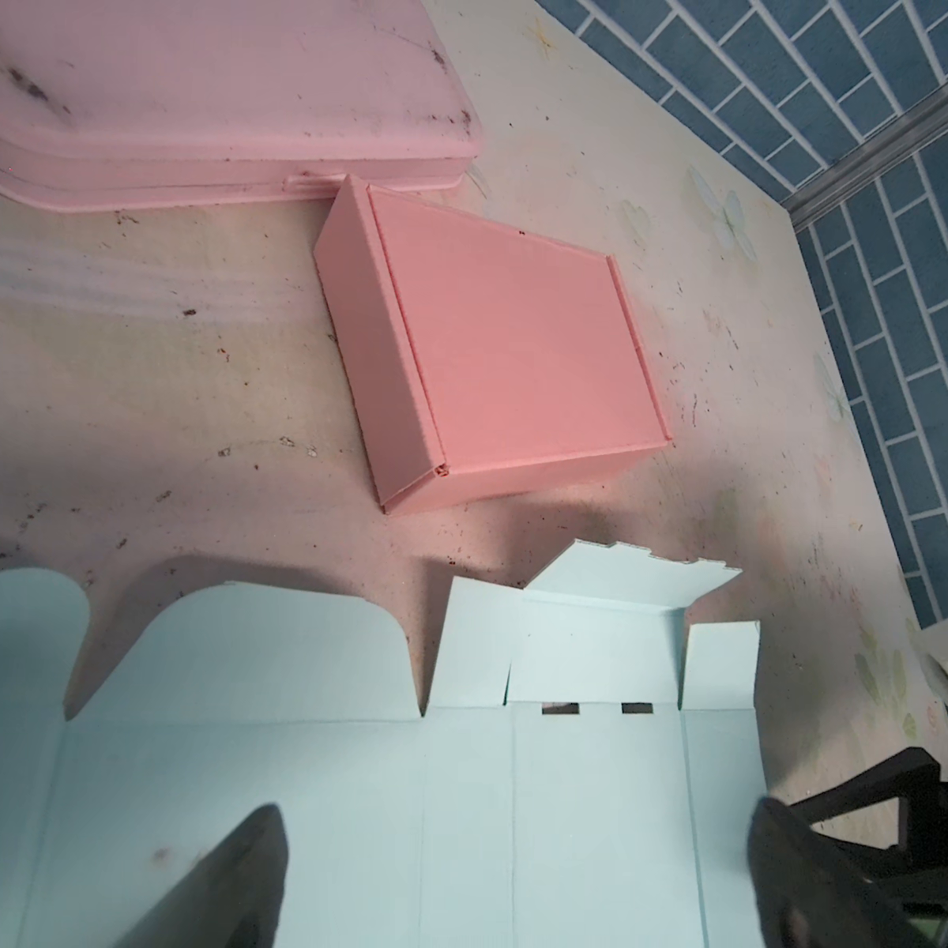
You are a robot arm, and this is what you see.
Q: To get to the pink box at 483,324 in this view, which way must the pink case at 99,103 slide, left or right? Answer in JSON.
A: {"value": "right"}
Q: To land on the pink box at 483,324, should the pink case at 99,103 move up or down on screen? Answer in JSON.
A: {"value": "down"}
